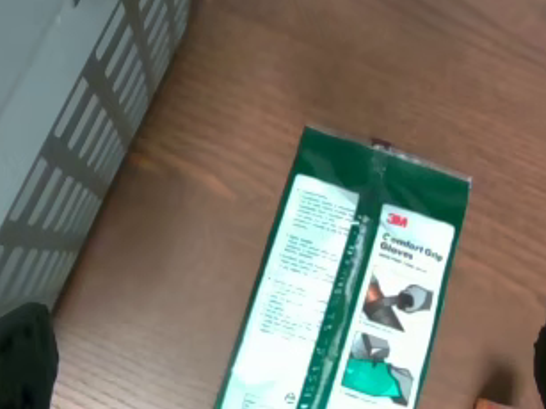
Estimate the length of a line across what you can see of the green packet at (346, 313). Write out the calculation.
Physical span ~ 13.5 cm
Edges: (255, 286), (433, 339)
Span in the image = sqrt((433 - 255)**2 + (339 - 286)**2) = 186 px
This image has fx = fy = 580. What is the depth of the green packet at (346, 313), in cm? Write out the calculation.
Depth = focal length * physical span / span in the image = 580 * 13.5 / 186 = 42.1 cm
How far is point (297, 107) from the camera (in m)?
0.46
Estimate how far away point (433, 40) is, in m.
0.49
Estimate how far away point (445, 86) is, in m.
0.48
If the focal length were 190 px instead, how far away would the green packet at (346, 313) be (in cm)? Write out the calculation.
Depth = focal length * physical span / span in the image = 190 * 13.5 / 186 = 13.8 cm
